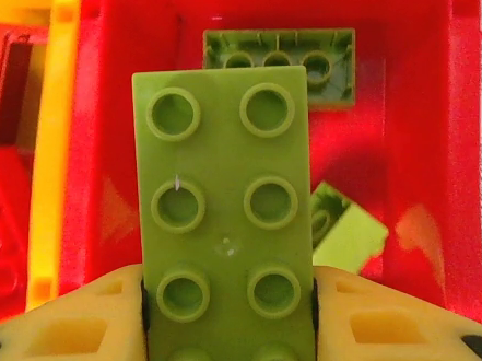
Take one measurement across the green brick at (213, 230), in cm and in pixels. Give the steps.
Physical span ≈ 3.2 cm
Opposite edges: (142, 233), (309, 227)
Apparent span = √((309 - 142)² + (233 - 227)²) = 167 px
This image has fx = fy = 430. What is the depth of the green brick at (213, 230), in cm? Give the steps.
Distance = focal length × physical span / apparent span = 430 × 3.2 / 167 = 8.2 cm
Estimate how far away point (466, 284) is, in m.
0.111
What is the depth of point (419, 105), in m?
0.140
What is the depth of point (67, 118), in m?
0.135
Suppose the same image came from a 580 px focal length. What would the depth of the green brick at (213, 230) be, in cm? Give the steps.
Distance = focal length × physical span / apparent span = 580 × 3.2 / 167 = 11.1 cm
